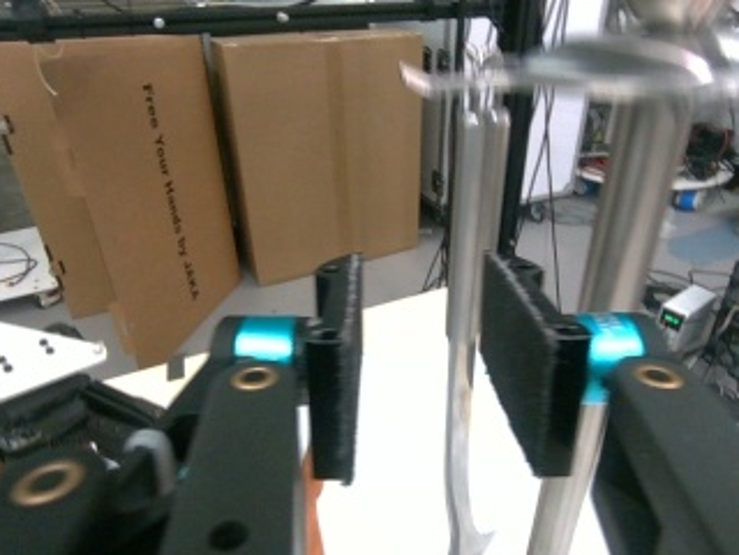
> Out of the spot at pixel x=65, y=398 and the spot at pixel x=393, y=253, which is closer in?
the spot at pixel x=65, y=398
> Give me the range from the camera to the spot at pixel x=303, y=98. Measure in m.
about 1.71 m
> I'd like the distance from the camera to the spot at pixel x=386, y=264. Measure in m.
about 2.14 m
